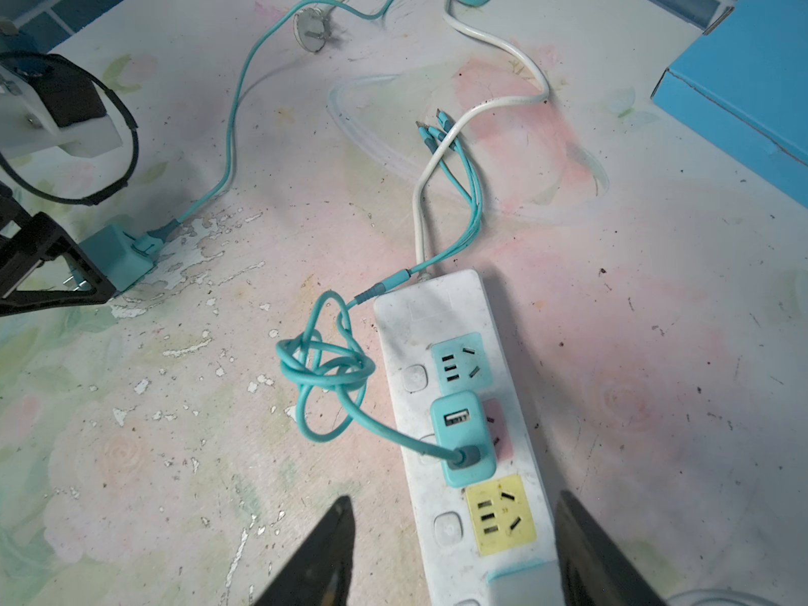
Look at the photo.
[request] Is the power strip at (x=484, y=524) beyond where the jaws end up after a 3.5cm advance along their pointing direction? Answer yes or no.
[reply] yes
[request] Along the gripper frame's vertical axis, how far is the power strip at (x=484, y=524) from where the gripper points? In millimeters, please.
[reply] 103mm down
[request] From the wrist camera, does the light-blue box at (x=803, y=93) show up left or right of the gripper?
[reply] right
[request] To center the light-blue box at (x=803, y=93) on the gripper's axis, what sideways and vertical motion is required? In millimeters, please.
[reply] 268mm right; 113mm up
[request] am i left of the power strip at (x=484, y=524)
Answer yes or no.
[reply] yes
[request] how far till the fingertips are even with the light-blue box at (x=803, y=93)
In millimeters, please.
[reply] 241mm
